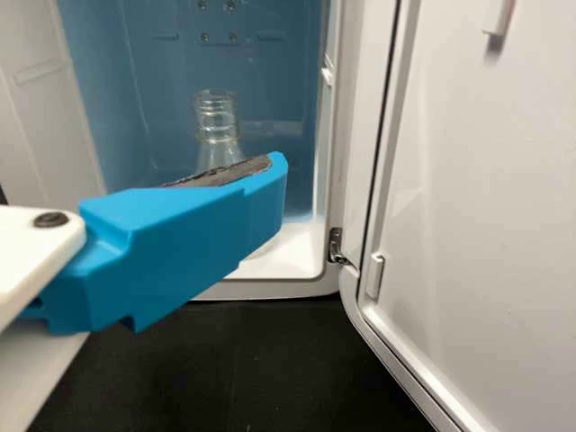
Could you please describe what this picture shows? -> A blue gripper finger is in front of an open white cabinet with a blue interior, which has a clear glass vessel standing inside it.
Report the depth value at the flask at 217,135. -> about 30.6 centimeters
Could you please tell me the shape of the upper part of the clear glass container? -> It has a roughly cylindrical neck that widens out below.
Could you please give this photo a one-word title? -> Glassware
